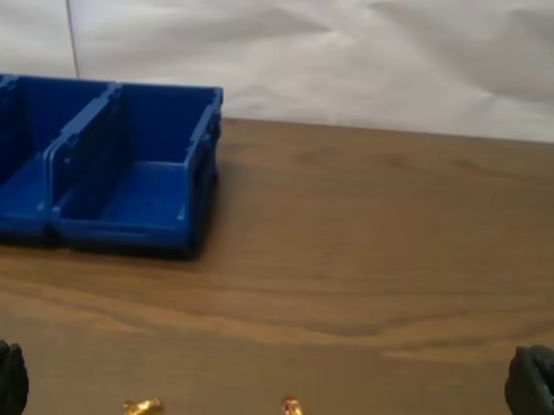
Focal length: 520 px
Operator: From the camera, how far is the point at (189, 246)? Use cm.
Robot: 37.6 cm
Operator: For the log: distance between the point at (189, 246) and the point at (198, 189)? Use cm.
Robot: 4.5 cm
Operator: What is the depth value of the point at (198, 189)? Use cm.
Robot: 39.1 cm
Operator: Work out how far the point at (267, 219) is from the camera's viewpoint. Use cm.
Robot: 43.7 cm
